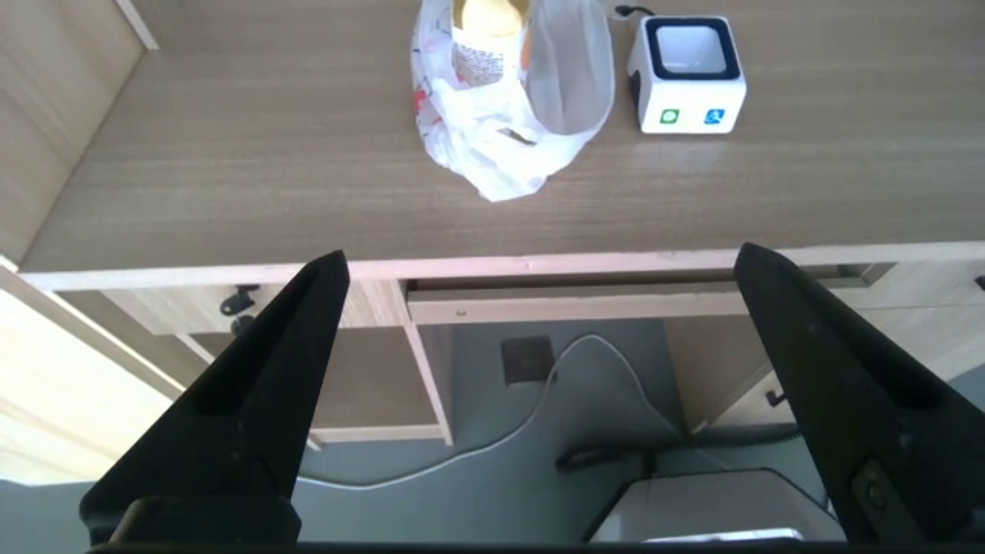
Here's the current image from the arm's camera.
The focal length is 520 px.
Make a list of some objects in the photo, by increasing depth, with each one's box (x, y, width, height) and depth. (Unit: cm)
white plastic bag: [411, 0, 205, 202]; 39.1 cm
yellow-lidded container: [451, 0, 80, 86]; 40.6 cm

